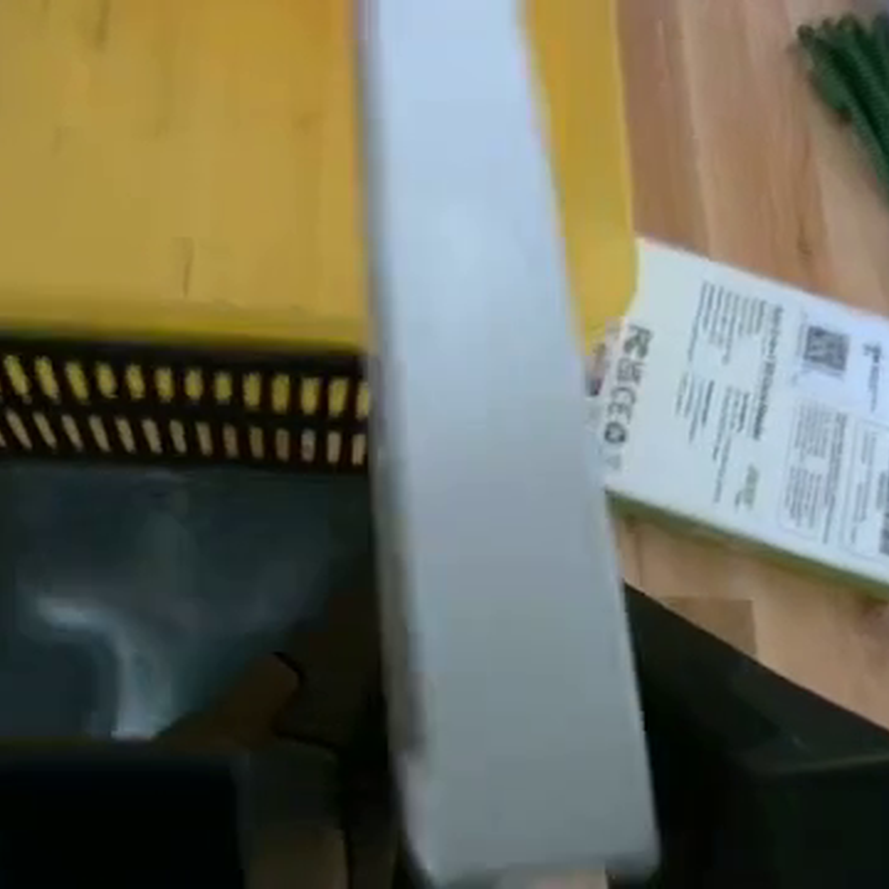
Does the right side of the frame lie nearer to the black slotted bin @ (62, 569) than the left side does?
No.
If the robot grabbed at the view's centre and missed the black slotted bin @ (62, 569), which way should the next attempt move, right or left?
Left.
